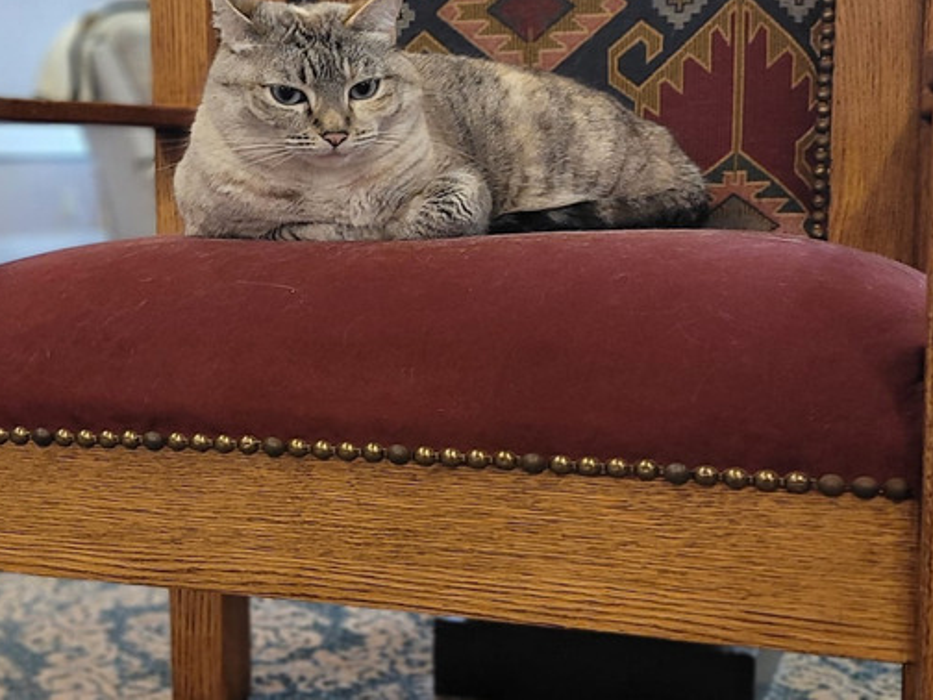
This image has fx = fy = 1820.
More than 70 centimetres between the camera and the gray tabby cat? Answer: yes
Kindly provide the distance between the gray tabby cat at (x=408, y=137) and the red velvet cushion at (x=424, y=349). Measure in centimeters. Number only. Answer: 33.7
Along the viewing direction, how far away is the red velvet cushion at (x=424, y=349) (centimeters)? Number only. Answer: 87.0
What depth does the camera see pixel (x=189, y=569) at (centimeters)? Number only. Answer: 93.2
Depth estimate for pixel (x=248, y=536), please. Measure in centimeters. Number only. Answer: 92.0
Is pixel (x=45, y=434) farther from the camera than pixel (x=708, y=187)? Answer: no
